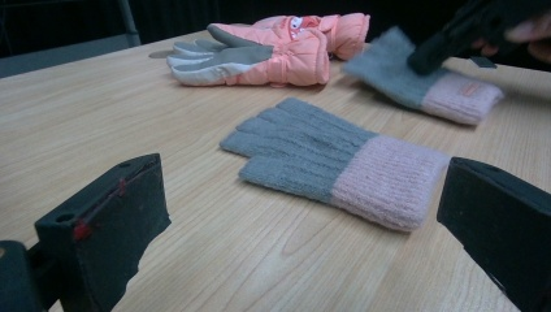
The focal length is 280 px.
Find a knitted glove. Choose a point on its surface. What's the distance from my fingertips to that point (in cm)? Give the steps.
Where the fingertips would meet: pixel (301, 172), depth ≈ 11.2 cm
Knitted glove: pixel (324, 160), depth ≈ 19.5 cm
Ahead = object depth - fingertip depth = 19.5 - 11.2 = 8.3 cm
Right of the fingertips ≈ 2.4 cm
Down from the fingertips ≈ -0.3 cm
Distance = sqrt(ahead^2 + right^2 + down^2) = sqrt(8.3^2 + 2.4^2 + (-0.3)^2) = 8.6 cm
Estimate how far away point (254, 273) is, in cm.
13.9
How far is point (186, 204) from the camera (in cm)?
17.9
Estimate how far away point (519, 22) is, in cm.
22.9
